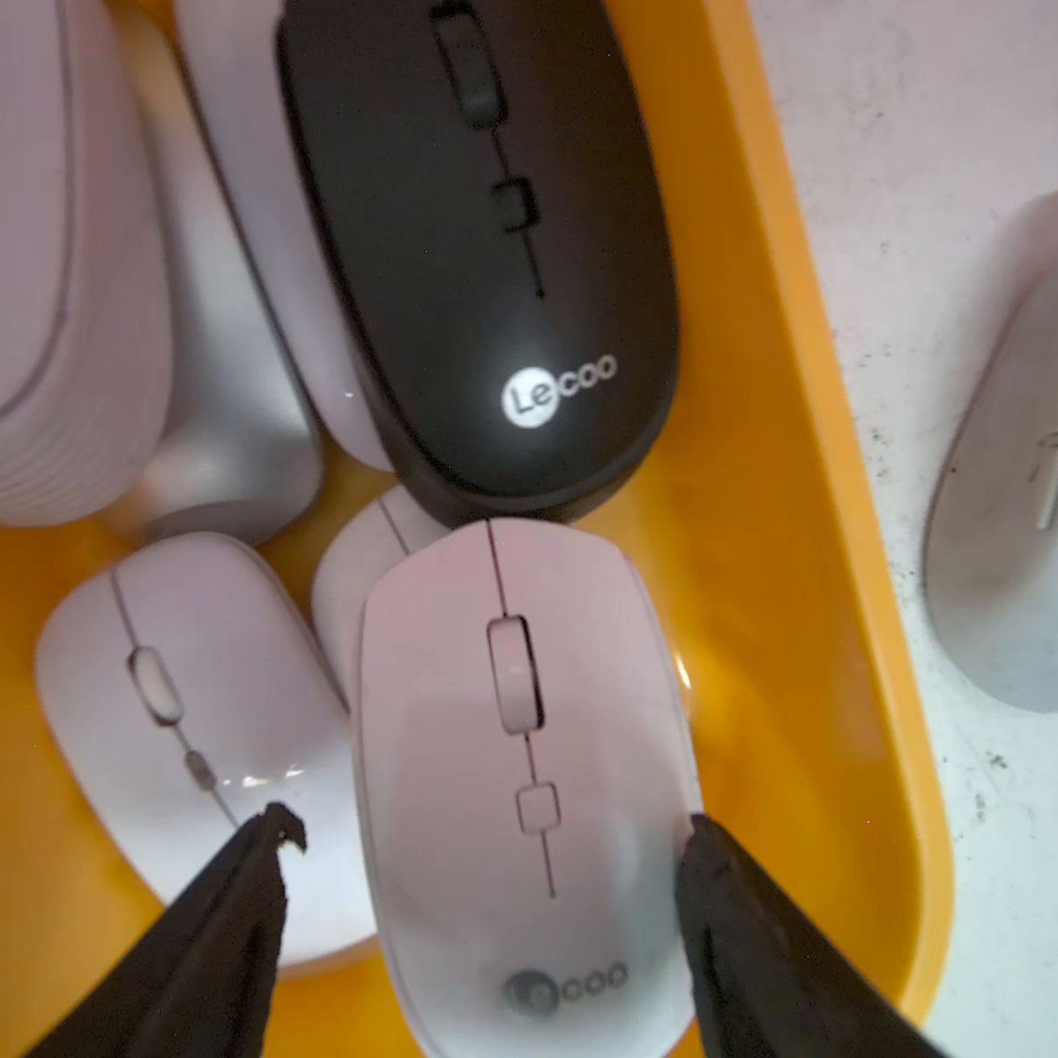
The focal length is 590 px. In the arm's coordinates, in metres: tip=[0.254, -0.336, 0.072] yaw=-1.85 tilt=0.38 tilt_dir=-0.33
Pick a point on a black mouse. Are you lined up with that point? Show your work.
Black mouse: at (462, 112)
Going straight down, the gripper lands at: (478, 855)
Offset right in the picture ≈ -0.002 m
Offset up in the picture ≈ 0.108 m
Picture right, in the arm's axes = (cos(yaw), sin(yaw)) = (cos(-1.85), sin(-1.85)) = (-0.276, -0.961)
Picture up, in the arm's axes = (-sin(yaw), cos(yaw)) = (0.961, -0.276)
Move = offset right × picture right + offset up × picture up = -0.002 × (-0.276, -0.961) + 0.108 × (0.961, -0.276) = (0.104, -0.028) m
Goal = tip + move = (0.254, -0.336) + (0.104, -0.028) = (0.358, -0.364) m
Distance to move = √(0.104² + (-0.028)²) = 0.108 m
Lined up (within 0.02 m)? 0.108 ≥ 0.02, so no
